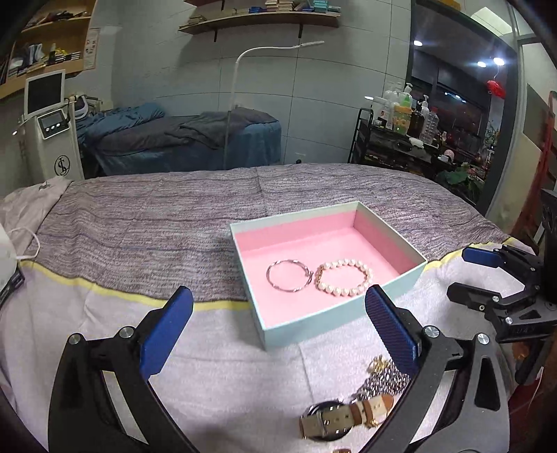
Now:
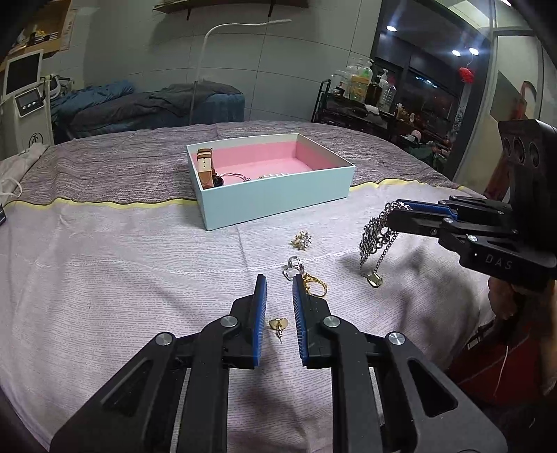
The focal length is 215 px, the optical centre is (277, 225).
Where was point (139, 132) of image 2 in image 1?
[170, 176]
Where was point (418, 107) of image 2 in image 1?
[450, 124]
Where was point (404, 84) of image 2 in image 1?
[434, 101]
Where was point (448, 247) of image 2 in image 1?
moved
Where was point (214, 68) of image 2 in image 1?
[246, 93]
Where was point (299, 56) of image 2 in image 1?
[334, 80]
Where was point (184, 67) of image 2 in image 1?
[215, 91]
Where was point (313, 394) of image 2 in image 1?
out of view
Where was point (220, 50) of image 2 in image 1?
[251, 73]
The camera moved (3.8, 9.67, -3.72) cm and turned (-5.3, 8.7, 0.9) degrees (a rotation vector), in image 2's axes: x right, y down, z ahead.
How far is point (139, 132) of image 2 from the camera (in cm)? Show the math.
Match in image 1: (170, 176)
Lens distortion: too large to triangulate
Depth by eye ≈ 45.6 cm
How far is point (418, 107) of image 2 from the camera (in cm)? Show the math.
Match in image 1: (450, 124)
Lens distortion: too large to triangulate
Depth by eye ≈ 326.3 cm
